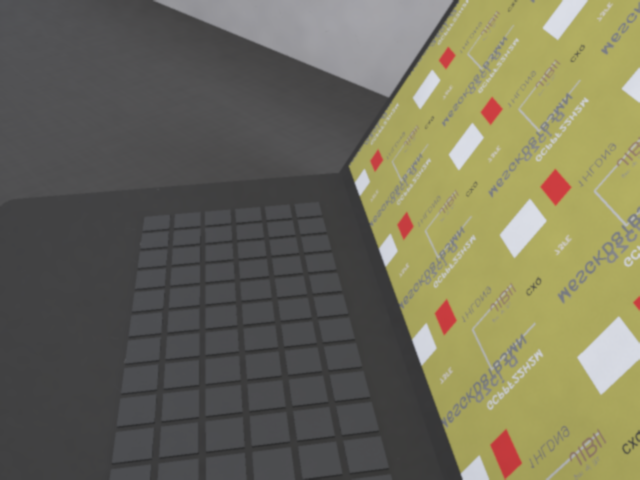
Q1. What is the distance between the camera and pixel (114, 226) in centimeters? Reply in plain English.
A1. Roughly 42.3cm.

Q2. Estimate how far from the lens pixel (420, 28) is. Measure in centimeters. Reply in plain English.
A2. Estimated at 55.2cm.

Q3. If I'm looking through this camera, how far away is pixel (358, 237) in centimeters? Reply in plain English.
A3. Depth: 40.9cm.

